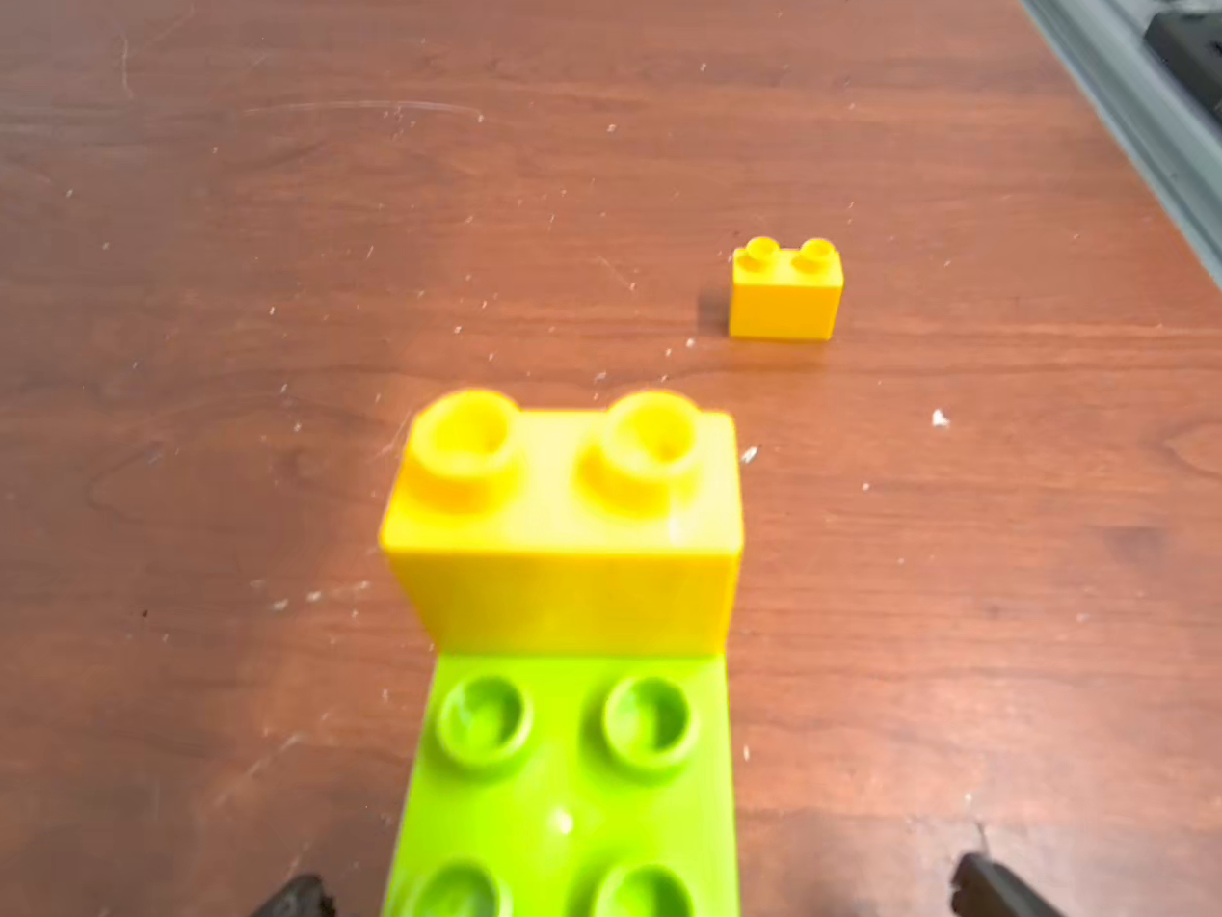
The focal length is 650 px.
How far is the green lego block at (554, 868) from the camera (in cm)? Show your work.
Actual span ≈ 3.8 cm
Edge pixels: (392, 868), (736, 868)
Span in pixels = 736 - 392 = 344 px
Distance = focal length * actual span / span in pixels = 650 * 3.8 / 344 = 7.2 cm
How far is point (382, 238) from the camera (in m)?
0.22
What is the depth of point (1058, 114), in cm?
27.0
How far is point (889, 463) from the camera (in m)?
0.17
